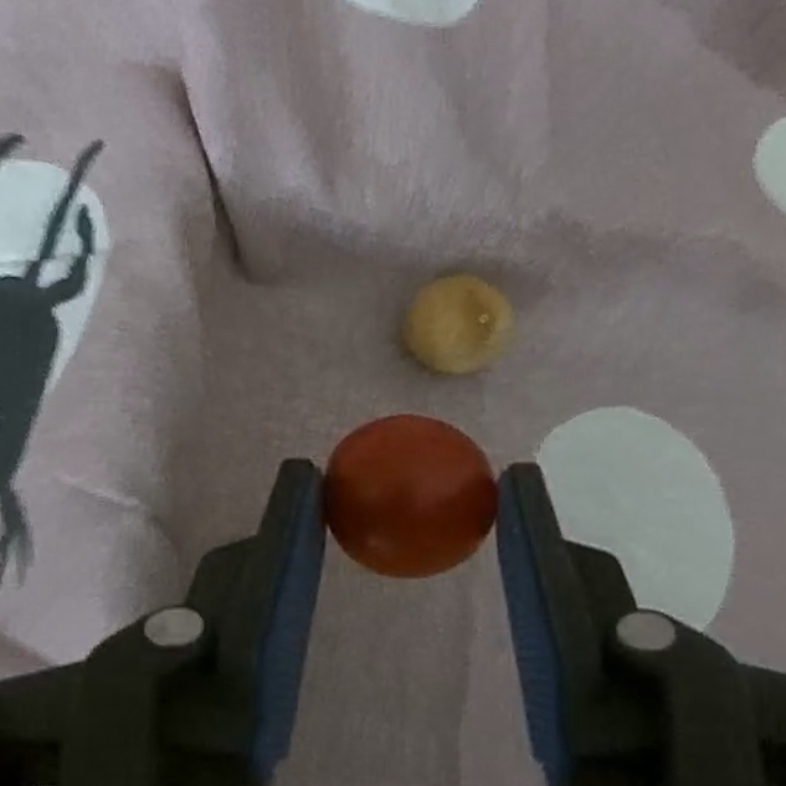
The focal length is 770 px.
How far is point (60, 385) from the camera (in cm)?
14.2
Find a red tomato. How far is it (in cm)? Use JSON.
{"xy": [410, 496], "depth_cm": 11.3}
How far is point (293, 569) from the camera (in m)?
0.09
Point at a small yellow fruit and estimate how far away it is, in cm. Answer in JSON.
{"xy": [457, 324], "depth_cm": 18.7}
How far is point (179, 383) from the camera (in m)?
0.14
